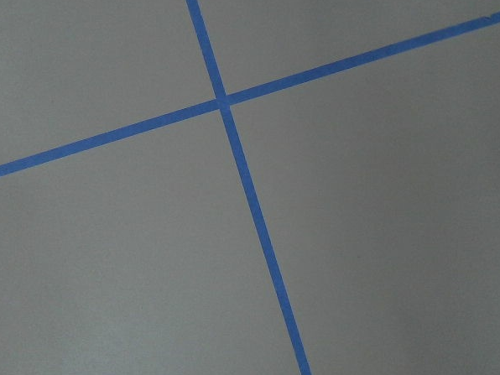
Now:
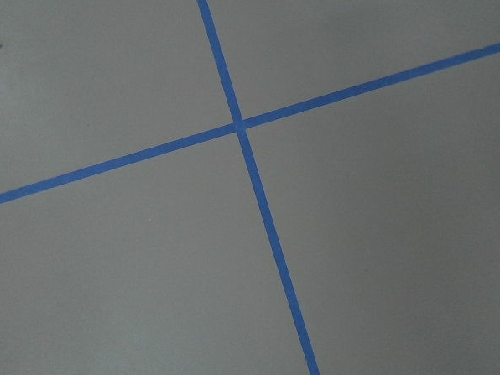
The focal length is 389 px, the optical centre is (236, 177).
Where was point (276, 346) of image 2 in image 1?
[263, 337]
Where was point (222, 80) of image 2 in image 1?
[203, 50]
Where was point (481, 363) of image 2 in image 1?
[475, 351]
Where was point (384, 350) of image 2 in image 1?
[376, 339]
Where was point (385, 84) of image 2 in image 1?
[383, 55]
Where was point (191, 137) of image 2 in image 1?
[169, 114]
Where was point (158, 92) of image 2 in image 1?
[130, 64]
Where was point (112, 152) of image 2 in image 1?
[81, 132]
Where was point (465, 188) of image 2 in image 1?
[465, 169]
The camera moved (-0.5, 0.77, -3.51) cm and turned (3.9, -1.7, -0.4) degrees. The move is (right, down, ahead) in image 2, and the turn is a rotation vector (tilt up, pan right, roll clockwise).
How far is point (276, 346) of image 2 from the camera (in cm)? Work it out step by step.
Same point in image 1: (263, 337)
Lens distortion: small
Without the rotation = (263, 337) rotated by (-3.9, 1.7, 0.4) degrees = (274, 370)
Disparity in y = 370 - 346 = 24 px
Pixels from centre = 370 - 177 = 193 px
Depth = (focal length · move down - pixels from centre · move ahead) / disparity = (389 · 0.77 - 193 · (-3.51)) / 24 = (299.53 - (-677.43)) / 24 = 976.96 / 24 = 40.7 cm
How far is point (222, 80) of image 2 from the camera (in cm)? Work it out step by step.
Same point in image 1: (203, 50)
Lens distortion: small
Without the rotation = (203, 50) rotated by (-3.9, 1.7, 0.4) degrees = (216, 79)
Disparity in x = 216 - 222 = -6 px, too small to triangulate
Estimated depth ≈ 40.4 cm
